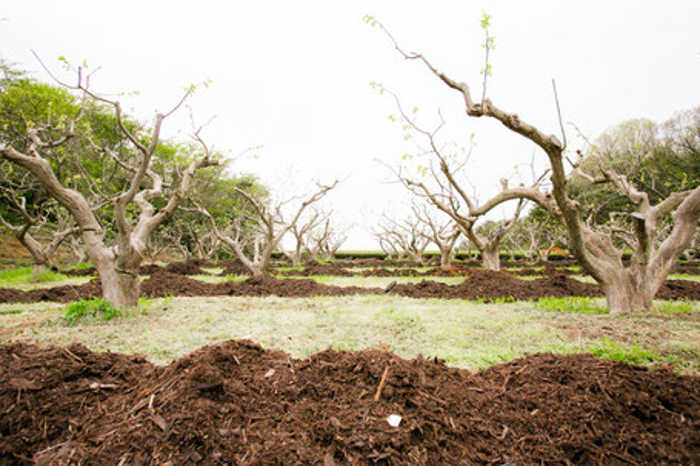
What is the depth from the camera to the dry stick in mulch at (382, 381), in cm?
217.0
